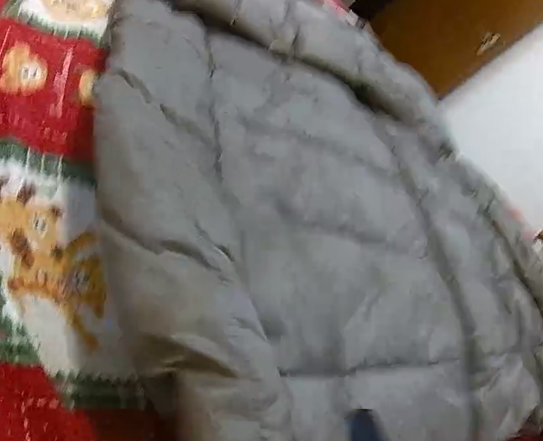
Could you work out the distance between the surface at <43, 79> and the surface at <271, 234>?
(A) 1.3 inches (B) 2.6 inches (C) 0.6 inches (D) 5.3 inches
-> D
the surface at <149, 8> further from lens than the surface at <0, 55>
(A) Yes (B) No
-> A
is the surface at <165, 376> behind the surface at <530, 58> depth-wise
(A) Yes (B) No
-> B
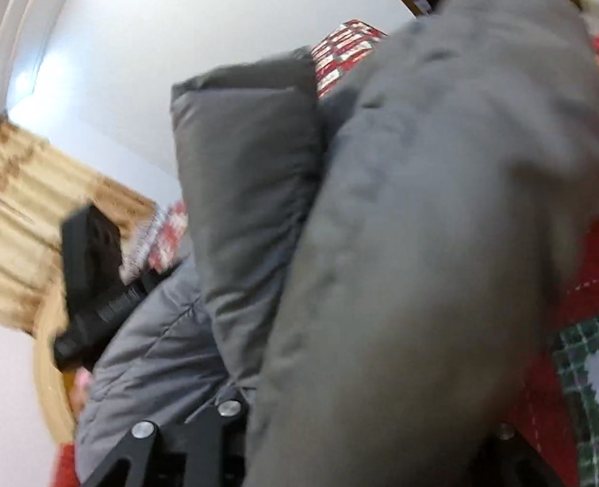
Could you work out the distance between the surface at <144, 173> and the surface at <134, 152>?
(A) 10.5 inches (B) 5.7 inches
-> A
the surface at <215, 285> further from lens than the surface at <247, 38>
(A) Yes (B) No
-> B
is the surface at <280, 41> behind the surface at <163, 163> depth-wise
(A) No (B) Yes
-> A
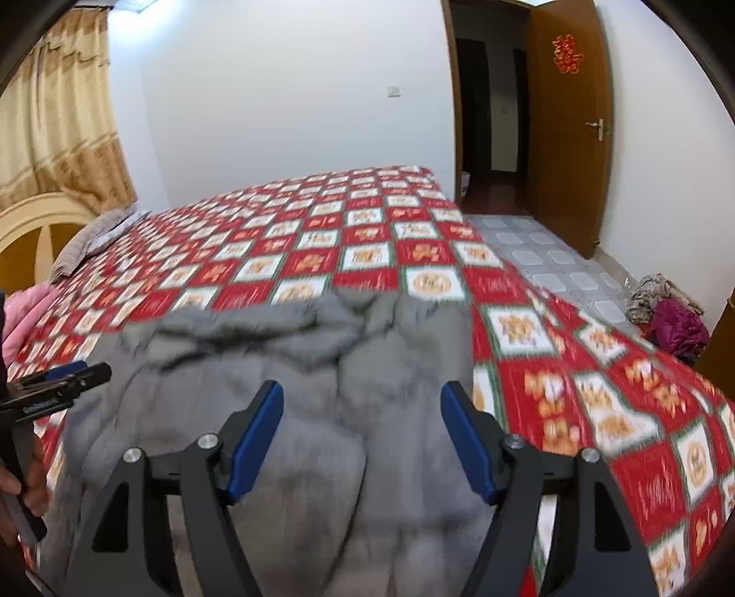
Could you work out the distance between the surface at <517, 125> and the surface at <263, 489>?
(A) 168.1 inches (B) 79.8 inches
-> A
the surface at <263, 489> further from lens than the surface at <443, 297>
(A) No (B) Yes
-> A
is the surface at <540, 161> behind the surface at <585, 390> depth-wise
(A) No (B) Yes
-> B
